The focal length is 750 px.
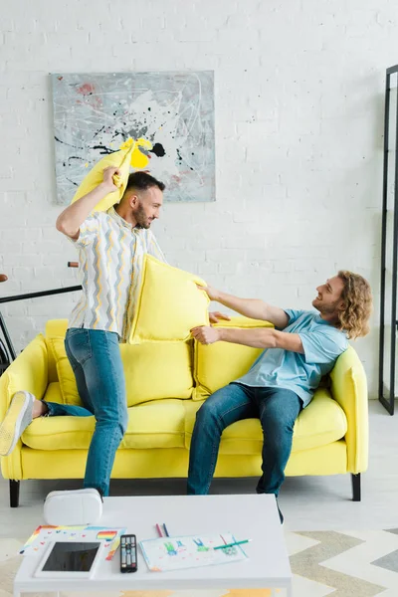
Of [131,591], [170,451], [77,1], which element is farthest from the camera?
[77,1]

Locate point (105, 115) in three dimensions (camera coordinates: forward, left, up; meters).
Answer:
(4.25, 0.53, 1.04)

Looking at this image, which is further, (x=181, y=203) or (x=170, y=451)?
(x=181, y=203)

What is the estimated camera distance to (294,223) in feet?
14.5

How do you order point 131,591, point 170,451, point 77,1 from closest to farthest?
1. point 131,591
2. point 170,451
3. point 77,1

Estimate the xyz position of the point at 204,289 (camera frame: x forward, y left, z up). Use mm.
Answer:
(3262, -24, 41)

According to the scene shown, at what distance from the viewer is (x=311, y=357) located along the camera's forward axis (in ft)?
10.1

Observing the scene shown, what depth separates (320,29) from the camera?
428 centimetres

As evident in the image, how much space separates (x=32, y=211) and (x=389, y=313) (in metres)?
2.21

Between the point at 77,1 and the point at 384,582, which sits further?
the point at 77,1

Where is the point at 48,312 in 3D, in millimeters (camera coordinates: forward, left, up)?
(4441, 893, -85)

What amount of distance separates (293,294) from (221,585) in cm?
282

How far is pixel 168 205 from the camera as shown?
4.38 m

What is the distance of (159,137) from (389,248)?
1500mm

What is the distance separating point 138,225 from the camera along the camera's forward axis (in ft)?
10.1

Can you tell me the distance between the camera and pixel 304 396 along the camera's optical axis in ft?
10.1

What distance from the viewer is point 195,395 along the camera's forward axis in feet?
11.0

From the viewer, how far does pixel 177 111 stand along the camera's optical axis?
427 centimetres

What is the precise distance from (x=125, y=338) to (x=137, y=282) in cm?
24

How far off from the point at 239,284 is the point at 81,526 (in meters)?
2.52

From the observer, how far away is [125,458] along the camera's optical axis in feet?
9.96

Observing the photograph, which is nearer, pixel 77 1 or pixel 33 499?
pixel 33 499

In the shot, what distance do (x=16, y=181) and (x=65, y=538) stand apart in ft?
8.98
